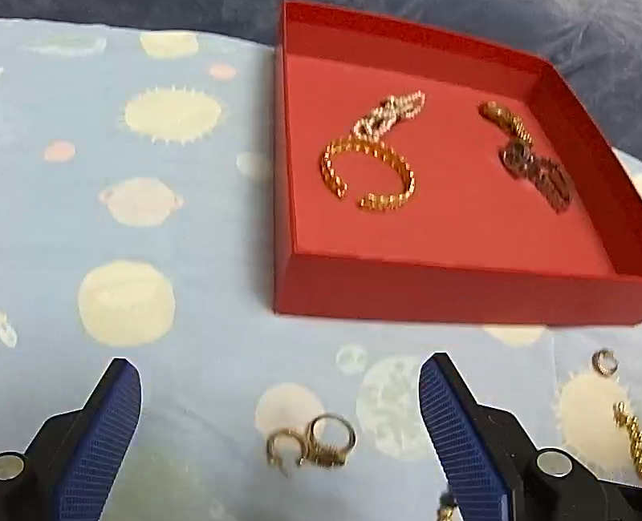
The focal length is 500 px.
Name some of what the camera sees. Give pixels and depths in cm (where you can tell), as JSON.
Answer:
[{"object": "pearl strand", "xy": [392, 111]}, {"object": "gold bangle", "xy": [367, 179]}, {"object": "single ring", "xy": [607, 361]}, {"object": "gold chain", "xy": [635, 443]}, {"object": "red tray", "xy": [455, 292], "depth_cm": 22.3}]

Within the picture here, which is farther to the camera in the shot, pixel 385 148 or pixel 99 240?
pixel 385 148

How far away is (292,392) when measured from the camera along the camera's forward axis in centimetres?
20.7

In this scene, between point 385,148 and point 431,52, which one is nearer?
point 385,148

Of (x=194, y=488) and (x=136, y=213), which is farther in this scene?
(x=136, y=213)

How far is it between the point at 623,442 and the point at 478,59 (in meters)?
0.312

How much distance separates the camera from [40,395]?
0.576 ft

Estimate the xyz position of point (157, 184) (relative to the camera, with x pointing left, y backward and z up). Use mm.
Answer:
(89, -258, 41)

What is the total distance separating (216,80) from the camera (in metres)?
0.331

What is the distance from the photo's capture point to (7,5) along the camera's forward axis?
661 mm

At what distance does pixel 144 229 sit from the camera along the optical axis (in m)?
0.239

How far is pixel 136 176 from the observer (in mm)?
258

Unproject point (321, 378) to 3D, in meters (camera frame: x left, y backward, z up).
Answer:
(-0.001, -0.215, -0.052)

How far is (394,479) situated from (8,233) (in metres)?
0.217

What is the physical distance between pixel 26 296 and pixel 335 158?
0.645 feet

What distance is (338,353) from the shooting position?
224 mm

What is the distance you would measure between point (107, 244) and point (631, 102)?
0.947 meters

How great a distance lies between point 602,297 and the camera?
24.1 cm
